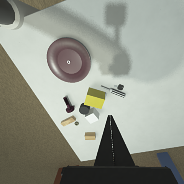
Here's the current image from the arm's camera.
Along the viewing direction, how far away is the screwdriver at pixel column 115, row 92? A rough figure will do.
approximately 0.41 m
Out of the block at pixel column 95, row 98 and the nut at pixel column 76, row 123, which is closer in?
the block
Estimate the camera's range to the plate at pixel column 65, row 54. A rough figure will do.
approximately 0.38 m
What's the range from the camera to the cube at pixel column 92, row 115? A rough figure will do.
approximately 0.45 m
